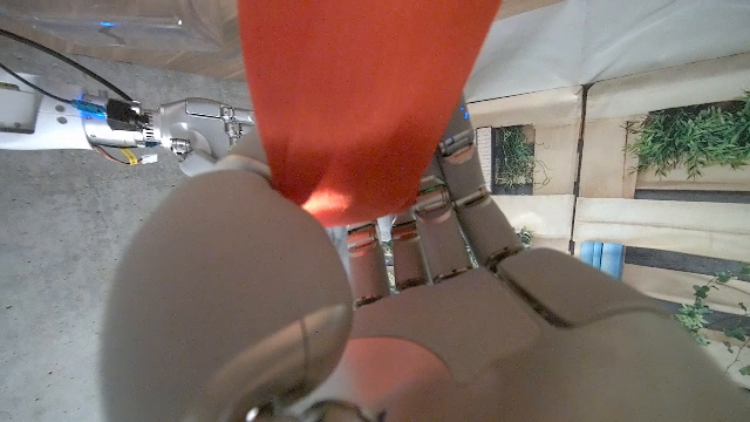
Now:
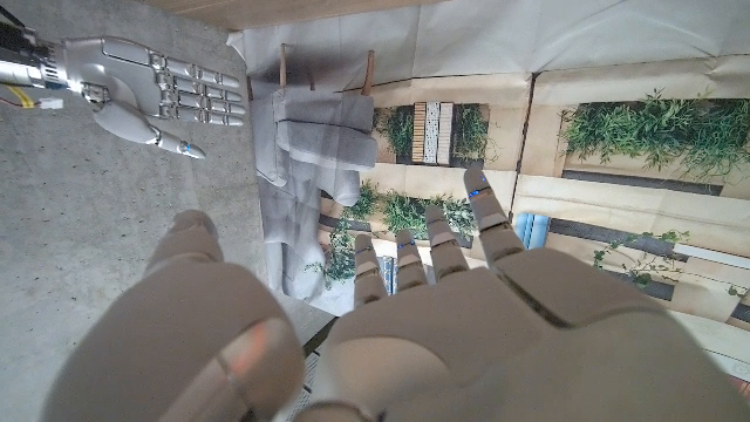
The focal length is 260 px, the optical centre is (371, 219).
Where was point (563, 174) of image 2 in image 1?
[636, 194]
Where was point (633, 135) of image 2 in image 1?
[732, 141]
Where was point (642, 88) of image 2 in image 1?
[736, 85]
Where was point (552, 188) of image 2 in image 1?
[623, 211]
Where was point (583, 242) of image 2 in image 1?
[674, 274]
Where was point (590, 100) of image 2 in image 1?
[662, 106]
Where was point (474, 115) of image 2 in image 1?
[516, 137]
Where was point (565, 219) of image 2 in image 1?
[645, 247]
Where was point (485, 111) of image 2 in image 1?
[529, 132]
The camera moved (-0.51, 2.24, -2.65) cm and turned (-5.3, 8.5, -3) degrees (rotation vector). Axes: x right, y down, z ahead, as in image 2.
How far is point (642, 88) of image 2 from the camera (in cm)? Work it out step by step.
In image 1: (736, 85)
Lens distortion: small, but non-square pixels can throw off triangulation
Depth by eye ≈ 42.9 cm
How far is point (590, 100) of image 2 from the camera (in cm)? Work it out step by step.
In image 1: (662, 106)
Lens distortion: small, but non-square pixels can throw off triangulation
Depth by eye ≈ 46.9 cm
